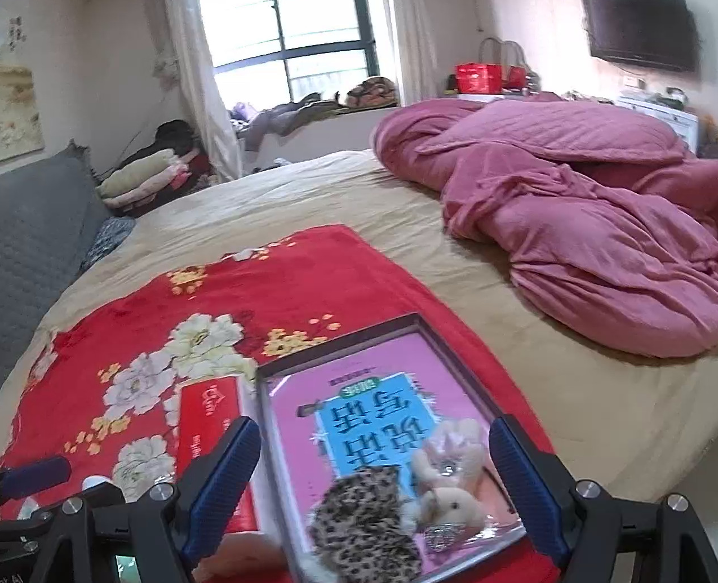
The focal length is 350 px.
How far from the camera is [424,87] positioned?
106.37 inches

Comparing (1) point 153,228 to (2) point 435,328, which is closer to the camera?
(2) point 435,328

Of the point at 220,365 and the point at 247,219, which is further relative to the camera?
the point at 247,219

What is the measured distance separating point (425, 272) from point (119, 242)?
4.536ft

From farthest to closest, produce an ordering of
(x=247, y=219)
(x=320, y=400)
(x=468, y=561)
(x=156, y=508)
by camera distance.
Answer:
(x=247, y=219)
(x=320, y=400)
(x=468, y=561)
(x=156, y=508)

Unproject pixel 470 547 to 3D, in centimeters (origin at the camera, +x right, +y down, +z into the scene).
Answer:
(8.9, 20.5, 21.1)

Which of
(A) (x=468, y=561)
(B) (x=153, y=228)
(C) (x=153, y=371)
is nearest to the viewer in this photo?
(A) (x=468, y=561)

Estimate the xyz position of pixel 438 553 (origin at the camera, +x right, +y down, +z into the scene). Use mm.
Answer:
(62, 210, 214)

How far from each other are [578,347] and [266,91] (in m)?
3.598

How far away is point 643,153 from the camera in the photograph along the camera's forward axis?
44.7 cm

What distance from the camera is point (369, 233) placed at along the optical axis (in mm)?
794

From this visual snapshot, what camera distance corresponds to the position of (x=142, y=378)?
1.571ft

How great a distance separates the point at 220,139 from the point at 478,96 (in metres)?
2.058

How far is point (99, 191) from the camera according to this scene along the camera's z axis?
60.16 inches

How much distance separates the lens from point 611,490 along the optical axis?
0.226m

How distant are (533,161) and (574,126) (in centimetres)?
17.4

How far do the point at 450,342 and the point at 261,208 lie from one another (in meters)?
0.935

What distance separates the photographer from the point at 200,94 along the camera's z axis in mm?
2075

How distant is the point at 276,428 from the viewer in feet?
1.180

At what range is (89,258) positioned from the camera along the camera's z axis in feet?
3.902

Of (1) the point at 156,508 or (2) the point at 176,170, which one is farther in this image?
(2) the point at 176,170

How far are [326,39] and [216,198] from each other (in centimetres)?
269.0

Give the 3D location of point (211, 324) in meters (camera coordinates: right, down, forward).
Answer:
(-0.258, 0.054, 0.565)
